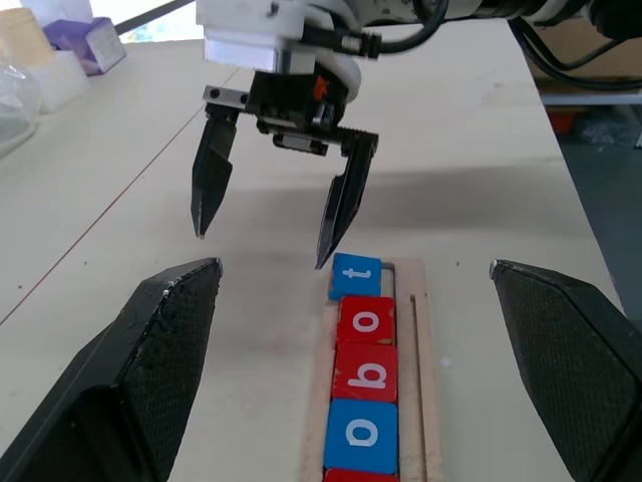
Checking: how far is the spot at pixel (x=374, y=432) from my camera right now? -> 178 mm
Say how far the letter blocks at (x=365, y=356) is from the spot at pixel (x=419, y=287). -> 59 mm
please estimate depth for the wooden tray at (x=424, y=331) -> 215 mm
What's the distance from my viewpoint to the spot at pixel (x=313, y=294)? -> 244 mm
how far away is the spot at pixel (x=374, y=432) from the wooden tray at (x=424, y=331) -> 62 mm
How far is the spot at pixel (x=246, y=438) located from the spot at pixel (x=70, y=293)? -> 164 mm
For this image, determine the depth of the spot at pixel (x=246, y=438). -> 187 mm
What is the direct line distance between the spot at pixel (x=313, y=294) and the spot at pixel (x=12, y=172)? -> 362 mm
